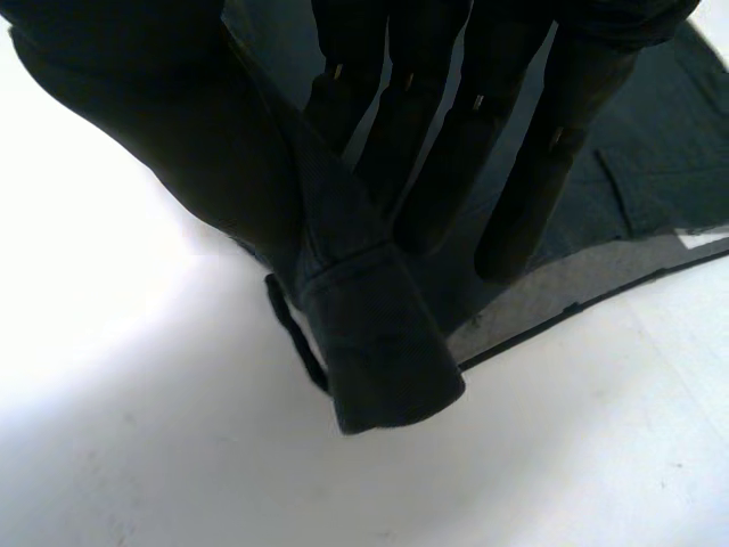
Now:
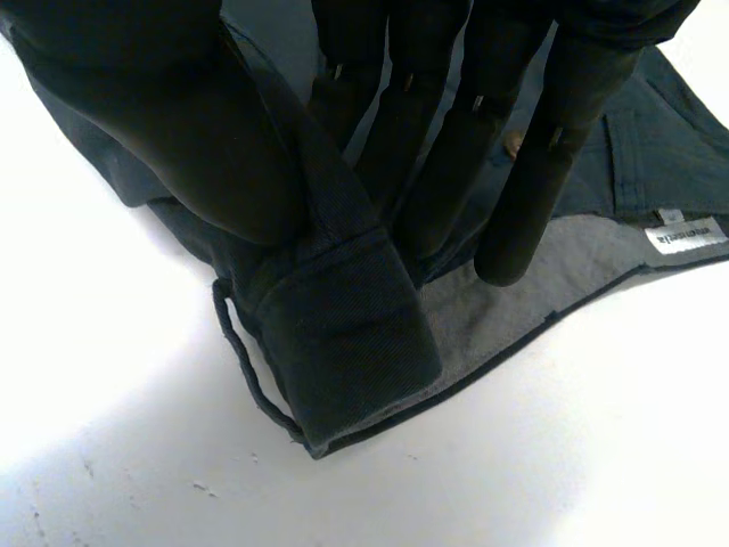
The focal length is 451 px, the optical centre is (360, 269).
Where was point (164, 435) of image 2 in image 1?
[194, 395]
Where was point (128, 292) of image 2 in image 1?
[163, 271]
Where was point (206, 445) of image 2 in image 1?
[229, 404]
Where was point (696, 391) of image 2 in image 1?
[677, 373]
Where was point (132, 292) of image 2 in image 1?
[166, 271]
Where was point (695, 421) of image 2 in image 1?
[672, 400]
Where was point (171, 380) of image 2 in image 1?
[200, 348]
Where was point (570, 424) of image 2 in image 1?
[552, 399]
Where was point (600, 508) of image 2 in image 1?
[573, 473]
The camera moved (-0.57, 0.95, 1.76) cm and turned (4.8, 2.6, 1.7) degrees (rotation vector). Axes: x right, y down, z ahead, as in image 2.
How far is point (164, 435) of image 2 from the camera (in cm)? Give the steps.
Match in image 1: (194, 395)
Lens distortion: small
With the camera's turn undone = (194, 395) rotated by (-4.8, -2.6, -1.7) degrees = (170, 445)
Shift in y = 445 - 435 = 10 px
Pixels from centre = 445 - 269 = 176 px
Depth = (focal length · move down - pixels from centre · move ahead) / shift = (451 · 0.95 - 176 · 1.76) / 10 = (428.45 - 309.76) / 10 = 118.69 / 10 = 11.9 cm
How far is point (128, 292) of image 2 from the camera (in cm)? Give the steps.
Match in image 1: (163, 271)
Lens distortion: small
With the camera's turn undone = (163, 271) rotated by (-4.8, -2.6, -1.7) degrees = (138, 316)
Shift in y = 316 - 292 = 24 px
Pixels from centre = 316 - 269 = 47 px
Depth = (focal length · move down - pixels from centre · move ahead) / shift = (451 · 0.95 - 47 · 1.76) / 24 = (428.45 - 82.72) / 24 = 345.73 / 24 = 14.4 cm
